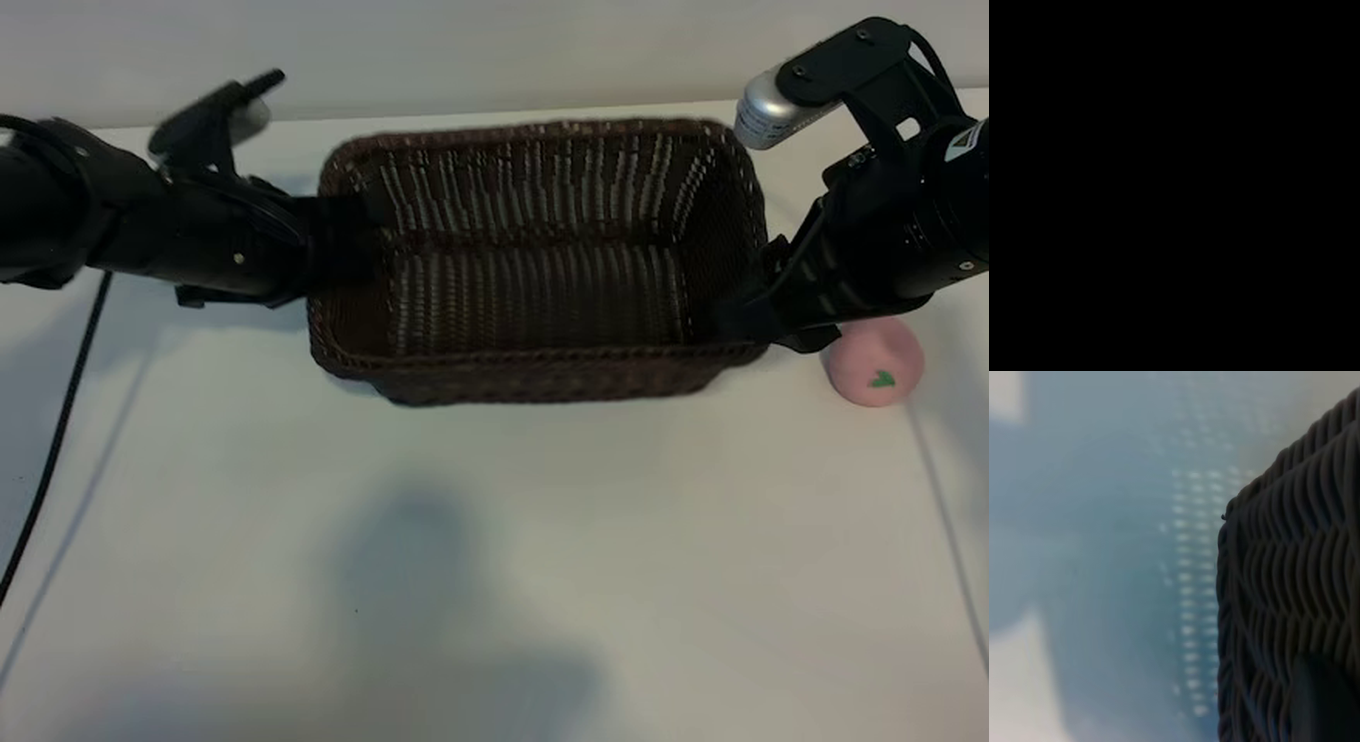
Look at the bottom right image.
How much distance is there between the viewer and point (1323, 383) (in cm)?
28.1

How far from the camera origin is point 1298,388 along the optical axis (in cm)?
27.5

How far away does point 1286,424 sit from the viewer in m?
0.271

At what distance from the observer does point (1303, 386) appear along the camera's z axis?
0.277 m

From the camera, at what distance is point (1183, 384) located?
242mm
